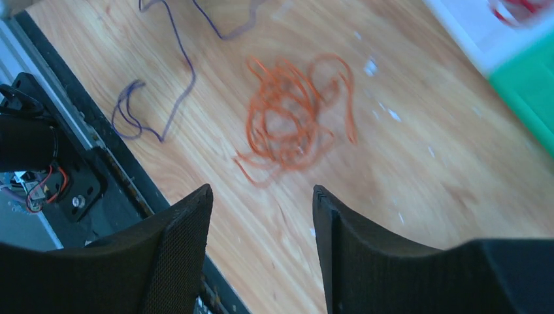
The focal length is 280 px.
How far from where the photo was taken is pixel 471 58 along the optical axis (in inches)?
6.90

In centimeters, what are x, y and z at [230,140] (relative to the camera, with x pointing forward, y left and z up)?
(26.5, 4.2, 1.4)

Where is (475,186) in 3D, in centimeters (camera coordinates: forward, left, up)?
(19.9, -14.4, -2.2)

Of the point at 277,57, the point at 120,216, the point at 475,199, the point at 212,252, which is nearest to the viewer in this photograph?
the point at 475,199

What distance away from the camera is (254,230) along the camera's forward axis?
258 mm

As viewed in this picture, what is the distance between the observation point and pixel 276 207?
0.823ft

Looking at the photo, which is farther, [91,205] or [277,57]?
[91,205]

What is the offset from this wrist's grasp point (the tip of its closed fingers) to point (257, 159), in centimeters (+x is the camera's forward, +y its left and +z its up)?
(10.7, 1.0, 1.5)

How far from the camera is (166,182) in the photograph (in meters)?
0.291

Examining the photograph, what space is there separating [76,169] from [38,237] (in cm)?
12.0

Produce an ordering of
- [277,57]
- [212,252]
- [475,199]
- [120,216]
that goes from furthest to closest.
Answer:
[120,216], [212,252], [277,57], [475,199]

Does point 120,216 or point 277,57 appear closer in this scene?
point 277,57

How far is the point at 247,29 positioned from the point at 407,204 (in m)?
0.203

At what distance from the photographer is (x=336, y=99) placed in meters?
0.231

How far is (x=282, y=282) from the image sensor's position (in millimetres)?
250

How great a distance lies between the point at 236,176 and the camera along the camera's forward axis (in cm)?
26.4

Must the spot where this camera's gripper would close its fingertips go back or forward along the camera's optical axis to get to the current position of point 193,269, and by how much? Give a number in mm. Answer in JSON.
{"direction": "back", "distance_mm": 39}

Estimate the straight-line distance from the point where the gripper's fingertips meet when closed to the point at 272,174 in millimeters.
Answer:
102

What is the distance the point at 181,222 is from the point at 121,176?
0.898ft

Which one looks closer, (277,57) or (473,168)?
(473,168)

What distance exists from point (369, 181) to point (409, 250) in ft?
0.541

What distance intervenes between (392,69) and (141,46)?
10.01 inches

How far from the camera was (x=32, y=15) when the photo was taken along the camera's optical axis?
1.179 feet

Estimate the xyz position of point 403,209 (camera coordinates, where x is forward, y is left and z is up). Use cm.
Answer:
(21.6, -9.9, -4.2)

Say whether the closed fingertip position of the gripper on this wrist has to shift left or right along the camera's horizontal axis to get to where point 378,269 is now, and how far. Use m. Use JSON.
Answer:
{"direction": "right", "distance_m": 0.027}

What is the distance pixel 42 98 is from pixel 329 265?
412 mm

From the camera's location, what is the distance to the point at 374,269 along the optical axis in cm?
5.9
